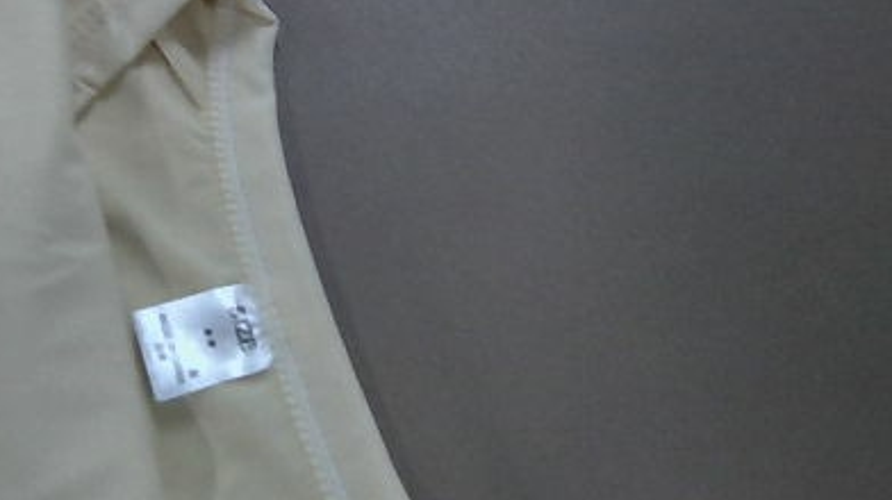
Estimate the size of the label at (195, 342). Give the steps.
Real span ≈ 2.5 cm
Endpoints: (142, 358), (260, 323)
Span in pixels = √((260 - 142)² + (358 - 323)²) = 123 px
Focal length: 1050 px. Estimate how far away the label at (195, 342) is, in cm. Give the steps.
Depth = focal length · real span / span in pixels = 1050 · 2.5 / 123 = 21.3 cm
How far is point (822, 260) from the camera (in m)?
0.236
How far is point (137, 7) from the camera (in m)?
0.251
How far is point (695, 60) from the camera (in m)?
0.256
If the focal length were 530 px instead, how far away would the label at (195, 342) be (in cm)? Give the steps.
Depth = focal length · real span / span in pixels = 530 · 2.5 / 123 = 10.8 cm
